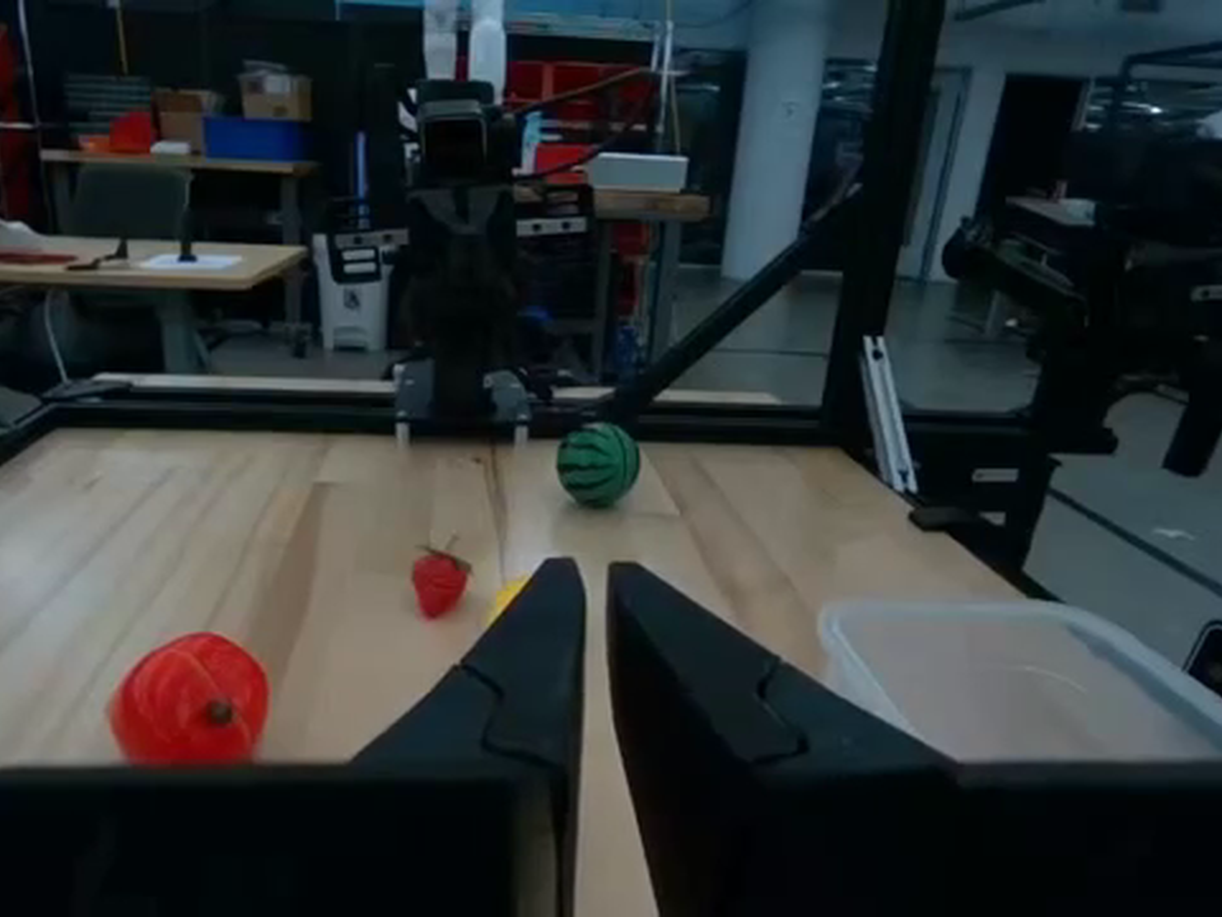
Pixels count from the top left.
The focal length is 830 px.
Input: Tell me how wide the little round toy @ <599, 457> is. [cm]
Output: 6.0
